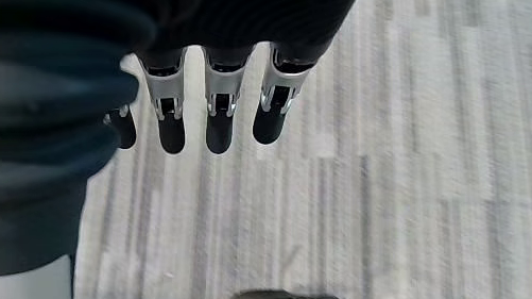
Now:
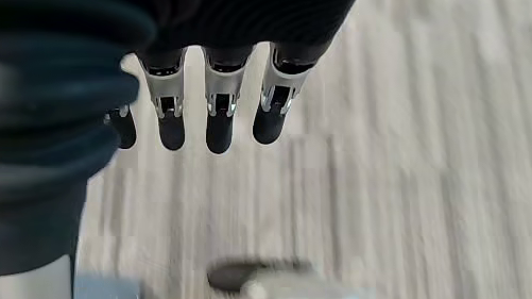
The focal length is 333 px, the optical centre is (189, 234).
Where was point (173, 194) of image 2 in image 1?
[197, 216]
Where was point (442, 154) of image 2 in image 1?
[491, 179]
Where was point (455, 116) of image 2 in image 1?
[507, 136]
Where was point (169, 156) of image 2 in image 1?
[194, 178]
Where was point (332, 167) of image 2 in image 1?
[365, 191]
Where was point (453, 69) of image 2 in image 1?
[507, 84]
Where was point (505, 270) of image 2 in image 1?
out of view
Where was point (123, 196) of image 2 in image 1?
[148, 217]
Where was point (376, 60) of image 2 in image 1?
[418, 74]
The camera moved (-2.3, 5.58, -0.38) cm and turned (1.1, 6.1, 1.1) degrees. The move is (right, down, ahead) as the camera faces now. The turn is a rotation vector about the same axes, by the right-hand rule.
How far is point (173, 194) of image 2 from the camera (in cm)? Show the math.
Match in image 1: (197, 216)
Lens distortion: small
Without the rotation = (197, 216) rotated by (-1.1, -6.1, -1.1) degrees = (161, 223)
Shift in y = 223 − 194 = 29 px
Pixels from centre = 223 − 234 = -11 px
Depth = (focal length × move down − pixels from centre × move ahead) / shift = (333 × 5.58 − (-11) × (-0.38)) / 29 = (1858.14 − 4.18) / 29 = 1853.96 / 29 = 63.9 cm
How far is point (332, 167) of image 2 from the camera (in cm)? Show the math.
Match in image 1: (365, 191)
Lens distortion: small
Without the rotation = (365, 191) rotated by (-1.1, -6.1, -1.1) degrees = (321, 197)
Shift in y = 197 − 167 = 30 px
Pixels from centre = 197 − 234 = -37 px
Depth = (focal length × move down − pixels from centre × move ahead) / shift = (333 × 5.58 − (-37) × (-0.38)) / 30 = (1858.14 − 14.06) / 30 = 1844.08 / 30 = 61.5 cm
